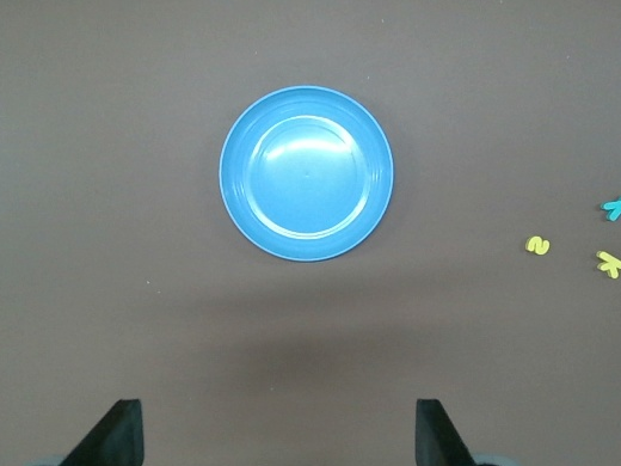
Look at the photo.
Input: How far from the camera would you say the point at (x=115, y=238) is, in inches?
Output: 22.0
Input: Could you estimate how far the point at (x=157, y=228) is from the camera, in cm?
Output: 55.7
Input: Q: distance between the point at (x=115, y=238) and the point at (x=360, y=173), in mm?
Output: 304
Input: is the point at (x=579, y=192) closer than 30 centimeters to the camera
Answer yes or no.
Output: no
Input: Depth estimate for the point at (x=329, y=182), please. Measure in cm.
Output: 54.1
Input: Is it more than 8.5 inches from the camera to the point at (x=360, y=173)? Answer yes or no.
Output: yes
